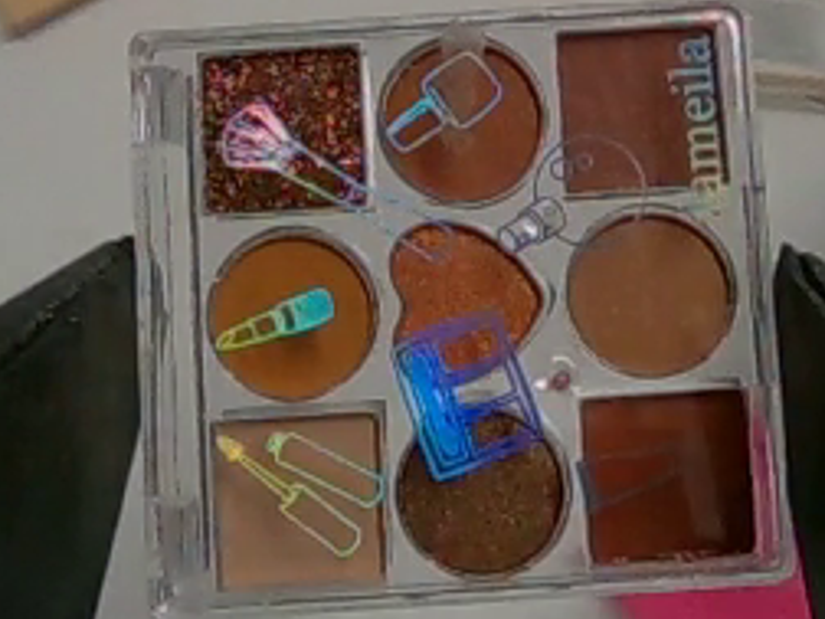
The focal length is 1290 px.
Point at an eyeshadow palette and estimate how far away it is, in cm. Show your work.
Location: (456, 299)
Endpoints: (140, 323), (768, 291)
Size in the image = sqrt((768 - 140)^2 + (323 - 291)^2) = 629 px
Actual size: about 6.6 cm
Depth = focal length * actual size / size in the image = 1290 * 6.6 / 629 = 13.5 cm
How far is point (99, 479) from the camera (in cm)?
13.0
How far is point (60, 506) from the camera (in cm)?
11.8
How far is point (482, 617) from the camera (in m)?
0.393
